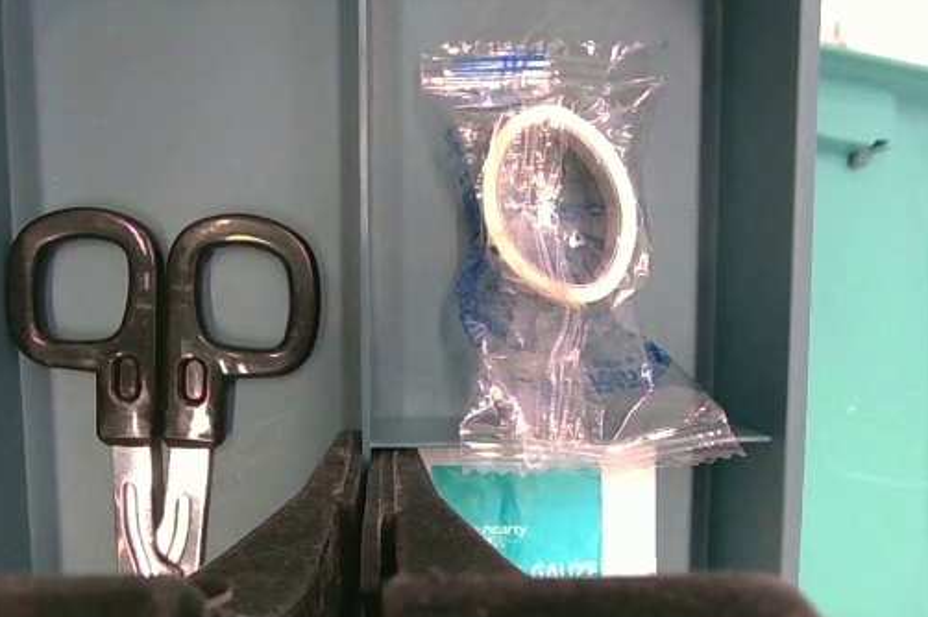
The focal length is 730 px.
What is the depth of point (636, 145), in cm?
14.5
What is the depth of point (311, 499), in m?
0.104
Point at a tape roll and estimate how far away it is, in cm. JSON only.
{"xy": [585, 139], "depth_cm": 13.7}
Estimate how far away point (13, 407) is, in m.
0.146
